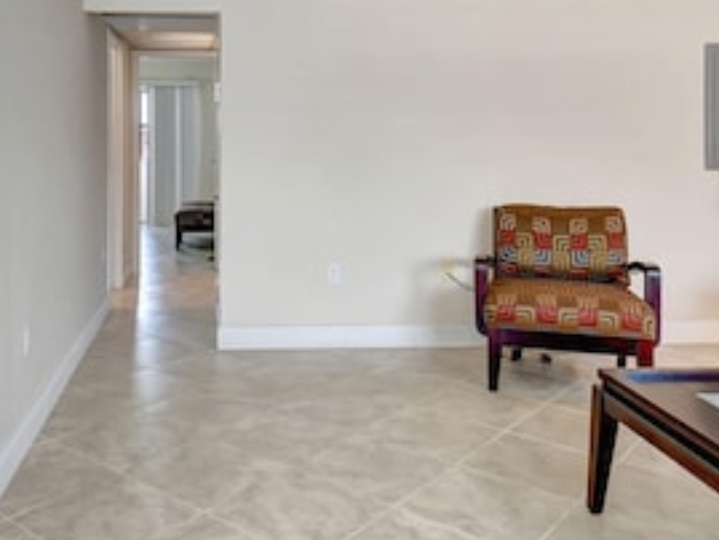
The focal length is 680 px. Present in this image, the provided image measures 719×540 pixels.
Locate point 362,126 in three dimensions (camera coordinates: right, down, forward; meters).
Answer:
(0.00, -0.87, 4.02)

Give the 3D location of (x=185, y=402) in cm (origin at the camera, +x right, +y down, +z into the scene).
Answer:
(-83, 59, 325)

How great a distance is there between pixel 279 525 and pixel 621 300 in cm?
201

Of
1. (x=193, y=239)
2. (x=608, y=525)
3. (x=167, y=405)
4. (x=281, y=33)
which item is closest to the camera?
(x=608, y=525)

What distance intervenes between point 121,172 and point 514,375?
3.31 metres

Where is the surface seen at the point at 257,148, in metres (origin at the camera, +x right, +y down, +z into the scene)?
(-0.62, -0.73, 3.93)

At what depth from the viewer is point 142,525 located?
7.31 feet

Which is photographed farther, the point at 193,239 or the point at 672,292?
the point at 193,239

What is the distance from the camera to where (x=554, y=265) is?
3.92 meters

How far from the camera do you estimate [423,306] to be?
14.0 ft

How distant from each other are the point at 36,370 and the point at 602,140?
339 centimetres

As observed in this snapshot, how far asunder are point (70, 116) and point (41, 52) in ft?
2.25

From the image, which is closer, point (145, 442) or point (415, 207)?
point (145, 442)

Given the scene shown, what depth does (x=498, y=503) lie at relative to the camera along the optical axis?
2485mm

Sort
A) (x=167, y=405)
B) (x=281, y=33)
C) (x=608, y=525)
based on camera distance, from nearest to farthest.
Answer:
(x=608, y=525) < (x=167, y=405) < (x=281, y=33)

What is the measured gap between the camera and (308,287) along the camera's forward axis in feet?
13.6

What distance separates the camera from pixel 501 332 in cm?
348

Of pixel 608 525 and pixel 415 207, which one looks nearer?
pixel 608 525

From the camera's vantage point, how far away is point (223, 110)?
3859 mm

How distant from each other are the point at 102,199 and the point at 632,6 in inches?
144

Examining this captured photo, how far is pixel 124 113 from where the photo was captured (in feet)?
17.6

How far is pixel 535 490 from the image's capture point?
259 cm

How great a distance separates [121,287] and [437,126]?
2.97 m
